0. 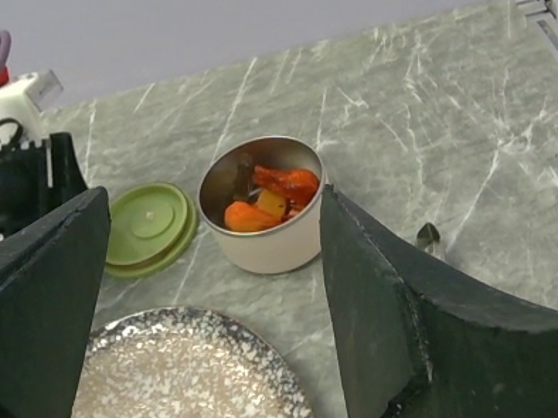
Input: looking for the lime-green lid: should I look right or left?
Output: left
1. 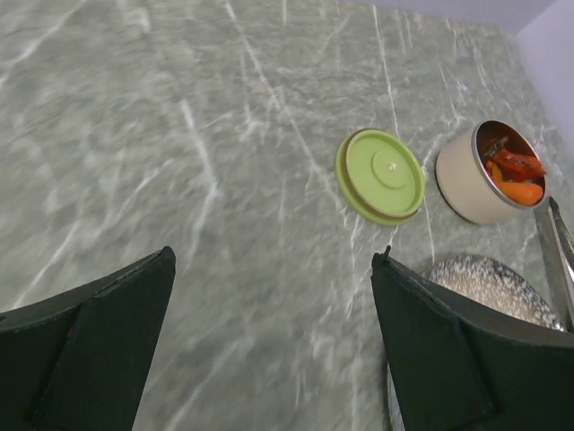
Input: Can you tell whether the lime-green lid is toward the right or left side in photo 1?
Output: right
